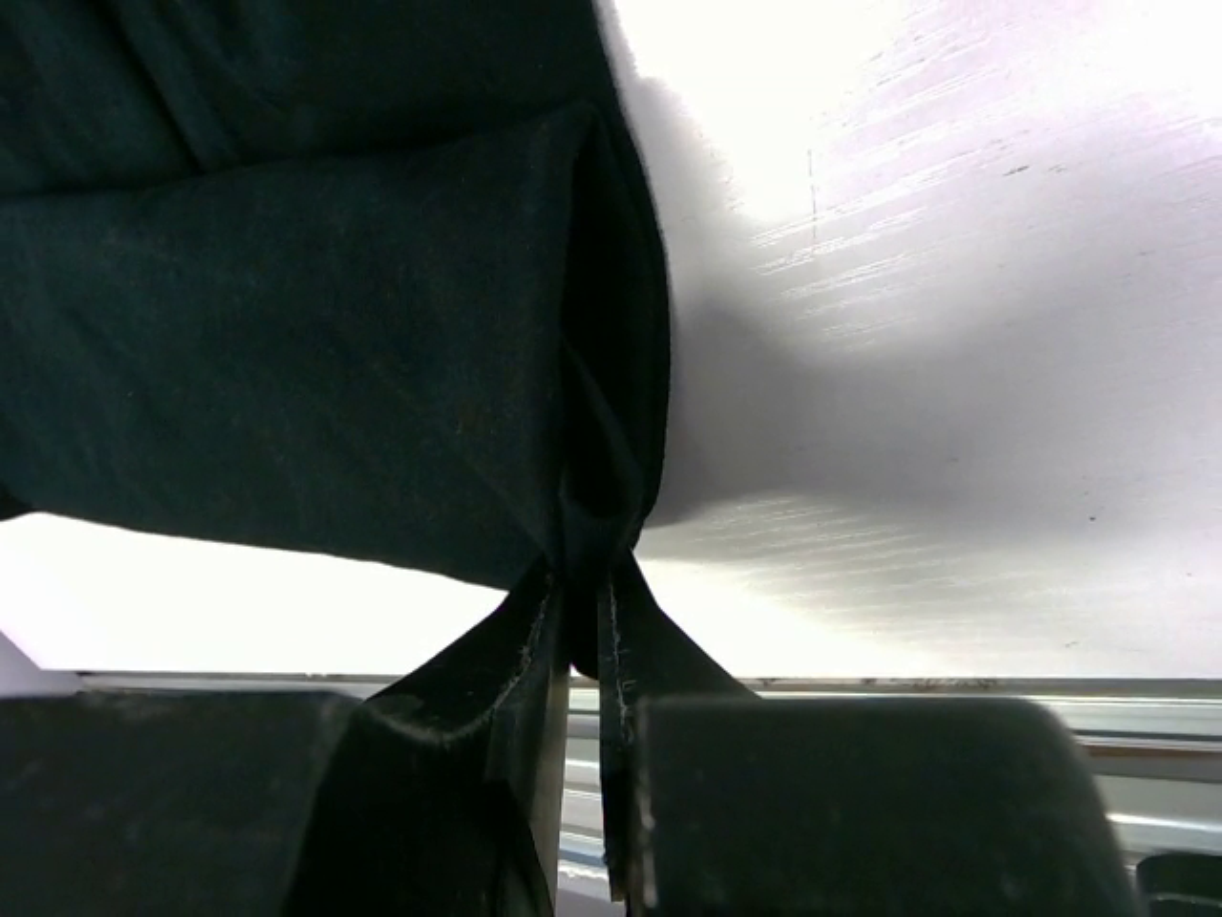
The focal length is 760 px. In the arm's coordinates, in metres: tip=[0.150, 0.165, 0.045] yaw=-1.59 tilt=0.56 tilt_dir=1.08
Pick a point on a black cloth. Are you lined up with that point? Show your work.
Black cloth: pixel (333, 266)
Spot straight below the gripper: (631, 510)
Offset right in the picture ~ -0.060 m
Offset up in the picture ~ 0.049 m
Picture right, in the arm's axes = (cos(yaw), sin(yaw)) = (cos(-1.59), sin(-1.59)) = (-0.019, -1.000)
Picture up, in the arm's axes = (-sin(yaw), cos(yaw)) = (1.000, -0.019)
Move = offset right * picture right + offset up * picture up = -0.060 * (-0.019, -1.000) + 0.049 * (1.000, -0.019) = (0.050, 0.059) m
New position = tip + move = (0.150, 0.165) + (0.050, 0.059) = (0.200, 0.224) m
Length of the move = sqrt(0.050**2 + 0.059**2) = 0.077 m
Lined up (within 0.02 m)? 0.077 >= 0.02, so no
